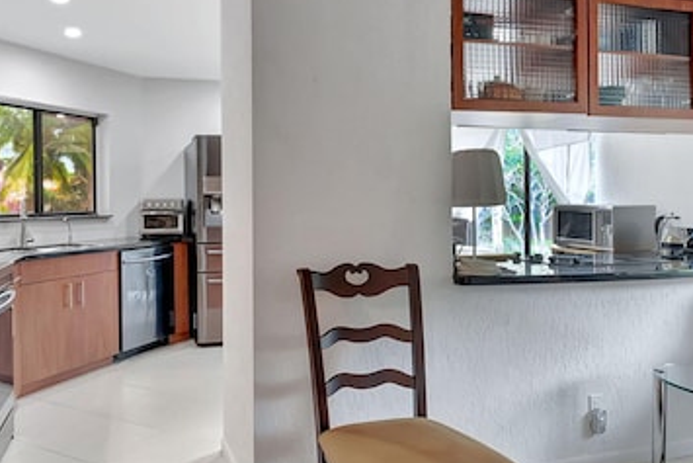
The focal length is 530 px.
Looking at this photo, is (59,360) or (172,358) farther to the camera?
(172,358)

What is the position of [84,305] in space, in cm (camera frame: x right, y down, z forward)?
(-189, 53, 363)

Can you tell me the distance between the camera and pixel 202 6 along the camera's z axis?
10.1 feet

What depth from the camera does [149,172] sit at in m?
4.71

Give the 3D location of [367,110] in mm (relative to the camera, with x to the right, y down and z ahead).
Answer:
(71, -483, 2114)

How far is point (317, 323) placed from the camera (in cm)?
190

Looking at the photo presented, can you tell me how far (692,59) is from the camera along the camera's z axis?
2.86 metres

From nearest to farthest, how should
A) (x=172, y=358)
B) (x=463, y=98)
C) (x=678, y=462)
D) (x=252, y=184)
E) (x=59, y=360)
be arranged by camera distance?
(x=252, y=184)
(x=463, y=98)
(x=678, y=462)
(x=59, y=360)
(x=172, y=358)

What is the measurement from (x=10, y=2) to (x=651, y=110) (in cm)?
348

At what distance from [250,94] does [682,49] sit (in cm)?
224

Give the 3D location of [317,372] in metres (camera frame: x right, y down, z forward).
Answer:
(-0.11, 0.48, 1.85)

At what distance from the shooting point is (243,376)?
2166mm

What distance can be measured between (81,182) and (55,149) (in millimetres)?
359

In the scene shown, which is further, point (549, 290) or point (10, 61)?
point (10, 61)

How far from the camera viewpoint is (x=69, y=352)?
3.50 metres

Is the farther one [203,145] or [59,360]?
[203,145]

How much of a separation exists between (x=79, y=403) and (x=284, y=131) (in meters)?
2.31

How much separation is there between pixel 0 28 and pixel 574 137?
4186 mm

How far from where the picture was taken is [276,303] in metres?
2.02

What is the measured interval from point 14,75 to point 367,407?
3.40 metres

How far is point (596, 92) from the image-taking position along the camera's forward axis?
8.53ft

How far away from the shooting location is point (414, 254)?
87.4 inches

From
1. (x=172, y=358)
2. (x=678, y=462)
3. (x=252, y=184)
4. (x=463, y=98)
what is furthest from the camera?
(x=172, y=358)
